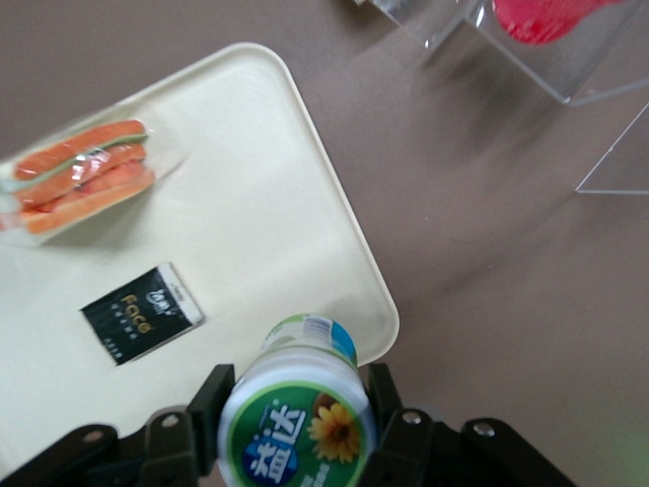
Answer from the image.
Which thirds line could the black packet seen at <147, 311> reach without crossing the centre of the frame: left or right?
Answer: left
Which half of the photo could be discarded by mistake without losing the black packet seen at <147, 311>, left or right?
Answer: right
